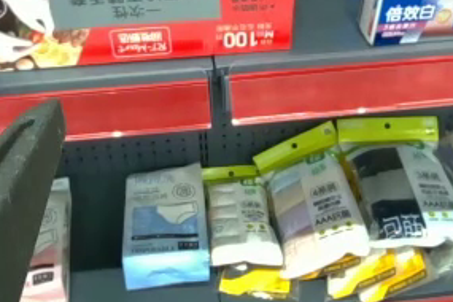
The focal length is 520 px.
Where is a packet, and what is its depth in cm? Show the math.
Pixel: (245, 243)
Edges: (209, 221), (267, 214)
Apparent size = sqrt((267 - 209)**2 + (221 - 214)**2) = 58 px
Actual size ~ 9.1 cm
Distance from the camera = focal length * actual size / apparent size = 520 * 9.1 / 58 = 81.6 cm
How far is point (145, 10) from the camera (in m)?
0.391
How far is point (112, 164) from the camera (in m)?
0.845
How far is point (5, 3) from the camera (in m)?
0.371
